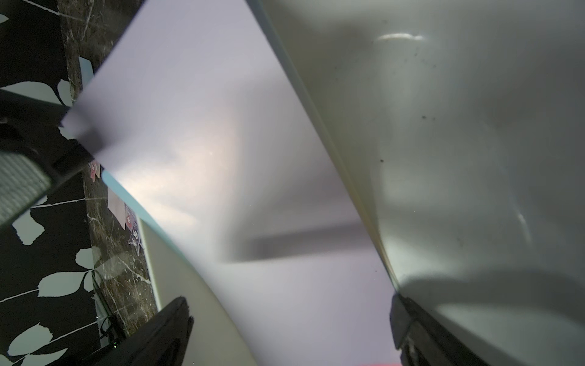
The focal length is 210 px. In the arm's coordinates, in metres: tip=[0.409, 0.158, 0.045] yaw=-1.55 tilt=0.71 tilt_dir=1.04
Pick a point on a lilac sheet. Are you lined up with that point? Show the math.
Lilac sheet: at (253, 159)
Going straight down, the gripper lands at: (311, 285)
Offset right in the picture ≈ -0.013 m
Offset up in the picture ≈ 0.062 m
Picture right, in the arm's axes = (cos(yaw), sin(yaw)) = (cos(-1.55), sin(-1.55)) = (0.021, -1.000)
Picture up, in the arm's axes = (-sin(yaw), cos(yaw)) = (1.000, 0.021)
Move = offset right × picture right + offset up × picture up = -0.013 × (0.021, -1.000) + 0.062 × (1.000, 0.021) = (0.062, 0.014) m
Target = tip + move = (0.409, 0.158) + (0.062, 0.014) = (0.471, 0.172) m
Length of the move = √(0.062² + 0.014²) = 0.064 m
Lined up (within 0.02 m)? 0.064 ≥ 0.02, so no
